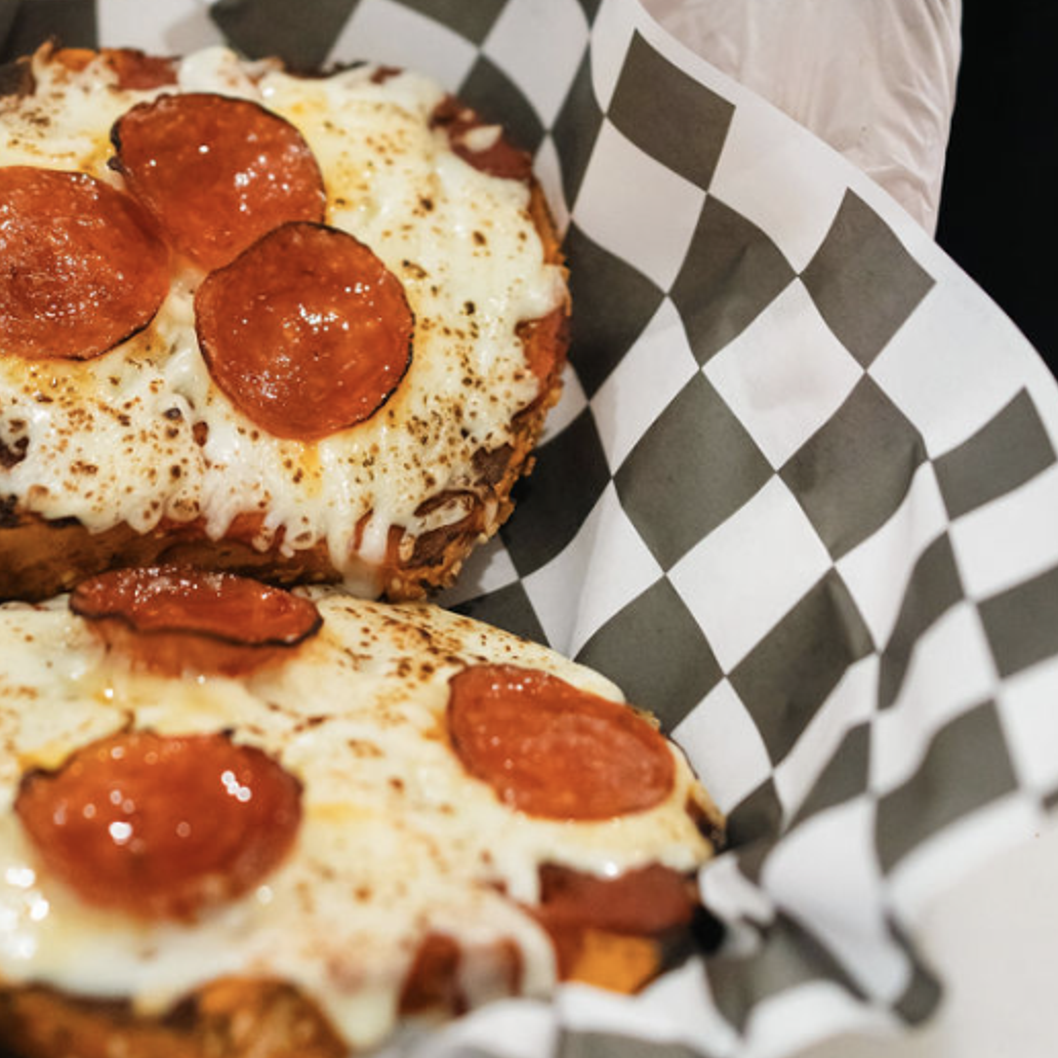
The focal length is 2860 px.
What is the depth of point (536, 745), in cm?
42.5
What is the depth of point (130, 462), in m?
0.473
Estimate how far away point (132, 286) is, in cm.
49.1
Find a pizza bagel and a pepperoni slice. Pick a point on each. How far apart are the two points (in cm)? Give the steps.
Pizza bagel: pixel (242, 831), depth ≈ 39.5 cm
Pepperoni slice: pixel (163, 821), depth ≈ 39.4 cm
Gap in the image plane ≈ 1.1 cm
Depth gap = 39.5 - 39.4 = 0.1 cm
Total distance = sqrt(gap in the image plane^2 + depth gap^2) = sqrt(1.1^2 + 0.1^2) = 1.1 cm
